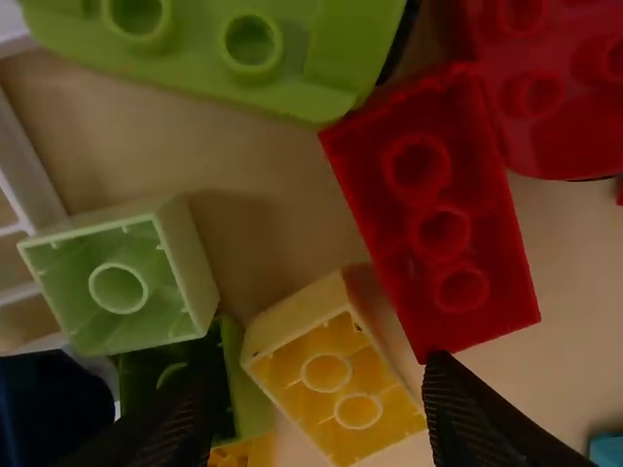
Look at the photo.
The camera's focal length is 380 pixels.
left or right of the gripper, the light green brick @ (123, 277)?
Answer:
Left.
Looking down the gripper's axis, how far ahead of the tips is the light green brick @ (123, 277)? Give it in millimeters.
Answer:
12 mm.
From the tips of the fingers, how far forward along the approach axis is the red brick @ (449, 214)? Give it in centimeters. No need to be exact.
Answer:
1 cm.
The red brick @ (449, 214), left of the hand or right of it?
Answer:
Right.
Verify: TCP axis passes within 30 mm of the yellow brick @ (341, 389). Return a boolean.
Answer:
True
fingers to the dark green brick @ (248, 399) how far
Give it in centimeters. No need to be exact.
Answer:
3 cm.
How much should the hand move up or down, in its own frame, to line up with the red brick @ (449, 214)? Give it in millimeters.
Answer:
39 mm up.
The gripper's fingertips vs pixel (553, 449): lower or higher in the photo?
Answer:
Higher.
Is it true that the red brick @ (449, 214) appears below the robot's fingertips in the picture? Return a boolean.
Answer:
False.
